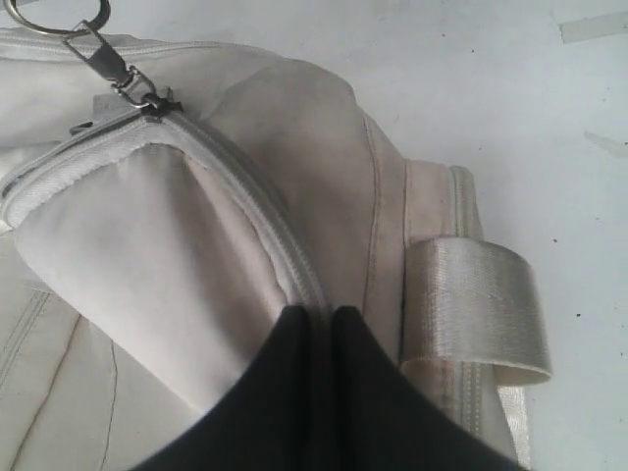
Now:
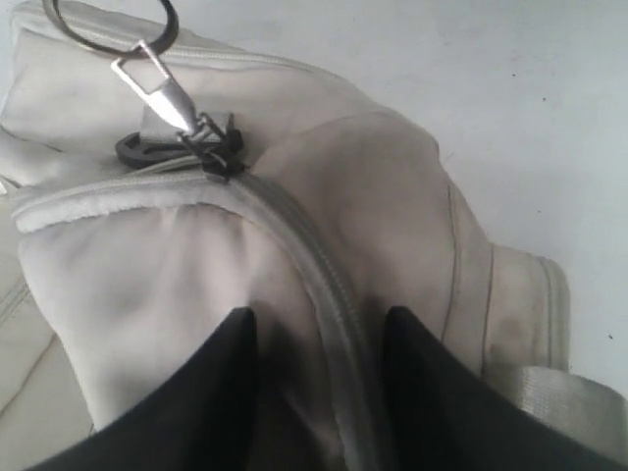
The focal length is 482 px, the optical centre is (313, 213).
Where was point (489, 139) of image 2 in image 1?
[428, 95]
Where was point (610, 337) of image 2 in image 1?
[555, 240]
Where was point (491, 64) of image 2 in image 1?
[422, 30]
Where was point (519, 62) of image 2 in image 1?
[446, 23]
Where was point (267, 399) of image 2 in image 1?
moved
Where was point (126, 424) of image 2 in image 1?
on the gripper
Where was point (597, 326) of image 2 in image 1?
[539, 233]
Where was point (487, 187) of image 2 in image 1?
[432, 137]
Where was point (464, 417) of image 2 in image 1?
on the gripper
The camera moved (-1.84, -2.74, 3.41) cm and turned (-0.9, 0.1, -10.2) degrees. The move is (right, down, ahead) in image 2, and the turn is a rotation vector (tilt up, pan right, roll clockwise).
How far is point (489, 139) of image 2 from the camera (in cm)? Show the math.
Match in image 1: (428, 95)
Lens distortion: small
Corrected for the turn = (428, 95) rotated by (0.9, -0.1, 10.2) degrees = (447, 109)
Disparity in x = 447 − 489 = -42 px
Pixels from centre = 447 − 313 = 134 px
Depth = (focal length × move right − pixels from centre × move ahead) ÷ disparity = (482 × (-1.84) − 134 × 3.41) ÷ (-42) = (-886.88 − 456.94) ÷ (-42) = -1343.82 ÷ (-42) = 32.0 cm
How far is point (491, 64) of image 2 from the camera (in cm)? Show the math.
Match in image 1: (422, 30)
Lens distortion: small
Corrected for the turn = (422, 30) rotated by (0.9, -0.1, 10.2) degrees = (453, 44)
Disparity in x = 453 − 491 = -38 px
Pixels from centre = 453 − 313 = 140 px
Depth = (focal length × move right − pixels from centre × move ahead) ÷ disparity = (482 × (-1.84) − 140 × 3.41) ÷ (-38) = (-886.88 − 477.4) ÷ (-38) = -1364.28 ÷ (-38) = 35.9 cm
